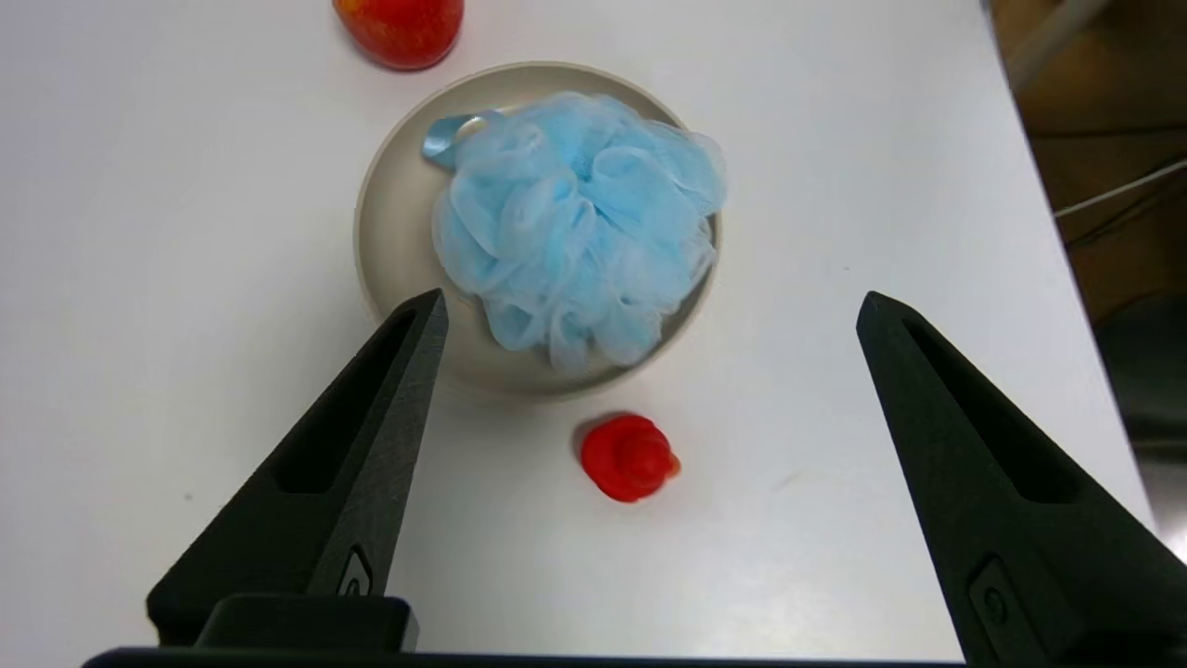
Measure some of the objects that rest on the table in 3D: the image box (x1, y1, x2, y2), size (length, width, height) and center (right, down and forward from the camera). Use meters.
- red rubber toy: [581, 415, 681, 503], [0.044, 0.042, 0.041], [0.018, 0.068, 0.331] m

